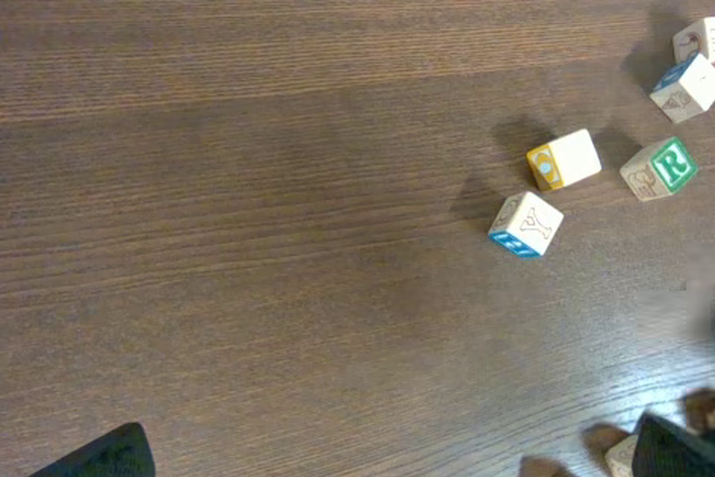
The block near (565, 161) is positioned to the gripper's right.
